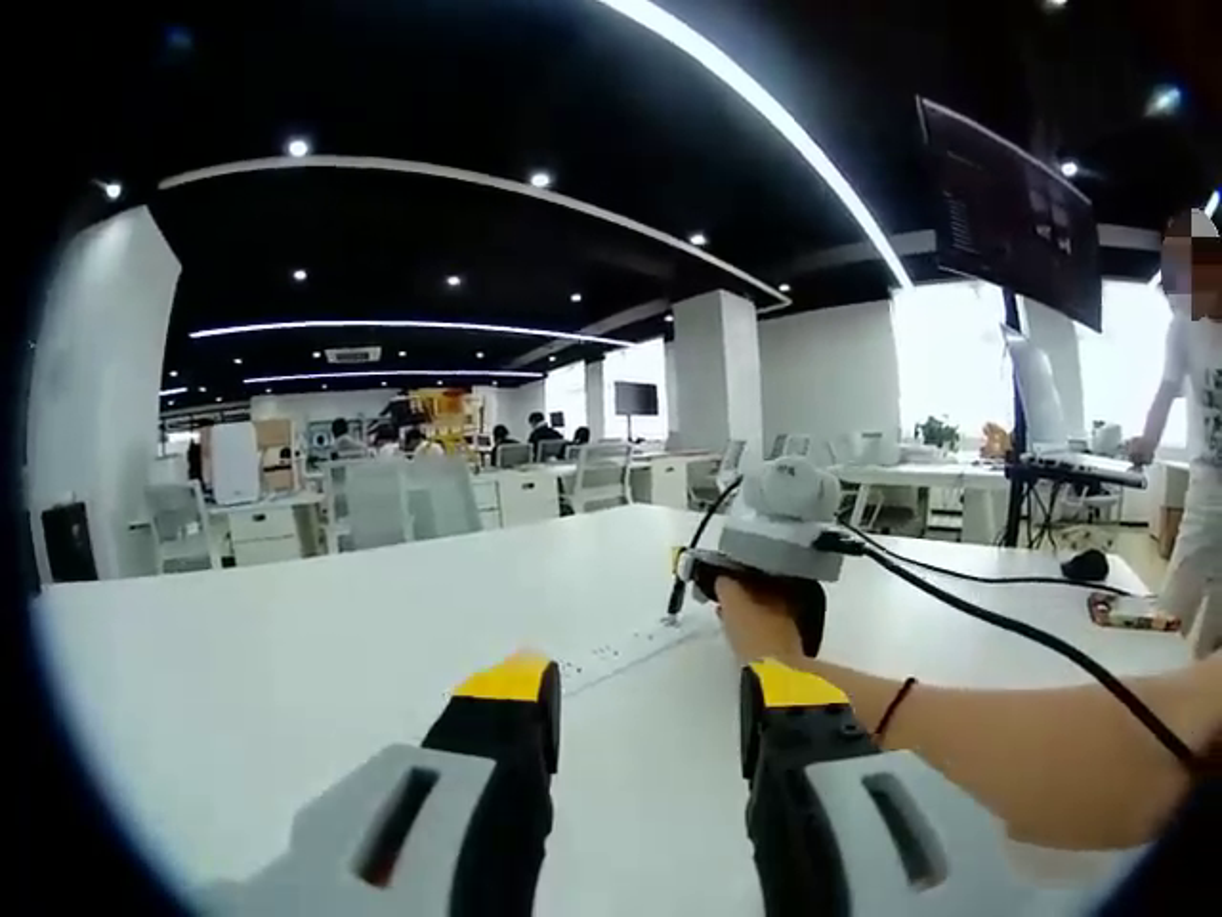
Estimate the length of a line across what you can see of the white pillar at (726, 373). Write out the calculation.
Physical size ≈ 95.8 cm
Endpoints: (674, 374), (758, 373)
Size in the image = √((758 − 674)² + (374 − 373)²) = 84 px
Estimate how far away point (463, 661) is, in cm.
31.4
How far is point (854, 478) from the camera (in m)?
1.93
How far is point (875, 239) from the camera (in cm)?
251.0
